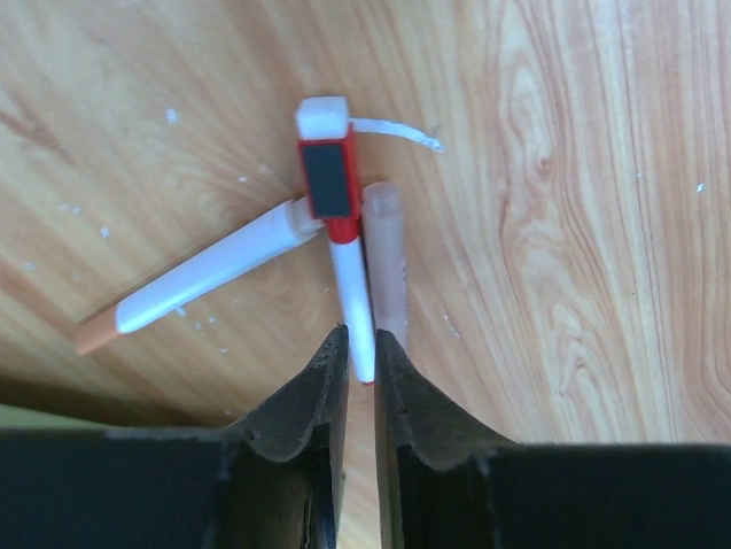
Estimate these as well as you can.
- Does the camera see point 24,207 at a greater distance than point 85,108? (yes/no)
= Yes.
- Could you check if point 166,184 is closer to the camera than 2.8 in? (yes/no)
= No.
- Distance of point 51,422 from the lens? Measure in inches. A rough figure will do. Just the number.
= 8
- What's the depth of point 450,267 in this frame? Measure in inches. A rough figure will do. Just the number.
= 6
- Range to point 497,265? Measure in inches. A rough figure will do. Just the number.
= 6
